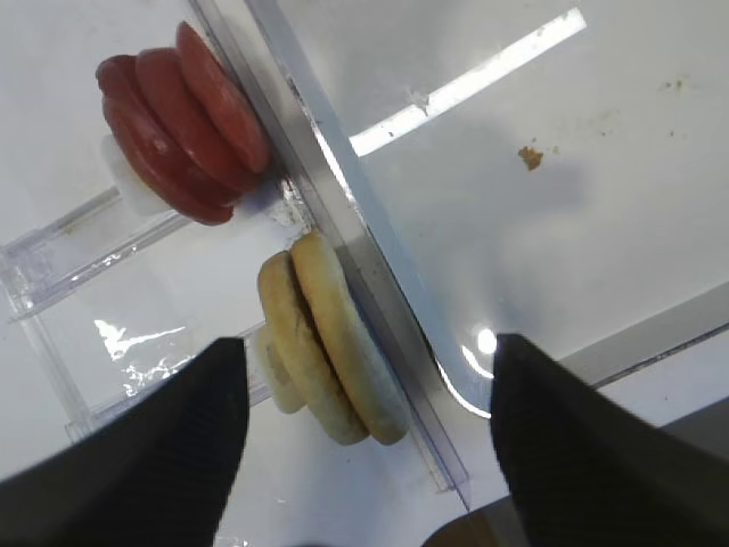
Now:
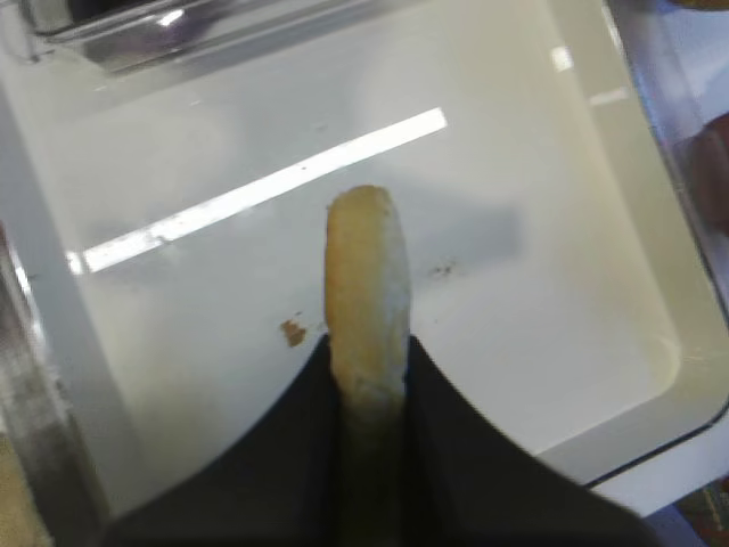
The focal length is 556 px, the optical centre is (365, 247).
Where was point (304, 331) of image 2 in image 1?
[541, 154]
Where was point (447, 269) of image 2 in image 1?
[678, 83]
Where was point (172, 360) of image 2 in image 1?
[426, 191]
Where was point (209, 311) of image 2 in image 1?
[452, 147]
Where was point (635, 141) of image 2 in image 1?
out of view
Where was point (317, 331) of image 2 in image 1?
[553, 153]
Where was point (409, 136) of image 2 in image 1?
out of view
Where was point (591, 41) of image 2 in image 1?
out of view
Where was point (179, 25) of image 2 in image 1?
out of view
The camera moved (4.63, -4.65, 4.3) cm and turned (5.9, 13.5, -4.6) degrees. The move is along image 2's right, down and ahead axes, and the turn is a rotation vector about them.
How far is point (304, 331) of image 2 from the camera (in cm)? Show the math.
In image 1: (541, 154)
Lens distortion: small
Without the rotation = (541, 154) rotated by (-5.9, -13.5, 4.6) degrees = (408, 224)
Disparity in y = 224 - 331 = -107 px
Pixels from centre = 224 - 247 = -23 px
Depth = (focal length · move down - pixels from centre · move ahead) / disparity = (556 · (-4.65) - (-23) · 4.3) / (-107) = (-2585.4 - (-98.9)) / (-107) = -2486.5 / (-107) = 23.2 cm
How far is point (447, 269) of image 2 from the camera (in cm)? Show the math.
In image 1: (678, 83)
Lens distortion: small
Without the rotation = (678, 83) rotated by (-5.9, -13.5, 4.6) degrees = (527, 174)
Disparity in y = 174 - 269 = -95 px
Pixels from centre = 174 - 247 = -73 px
Depth = (focal length · move down - pixels from centre · move ahead) / disparity = (556 · (-4.65) - (-73) · 4.3) / (-95) = (-2585.4 - (-313.9)) / (-95) = -2271.5 / (-95) = 23.9 cm
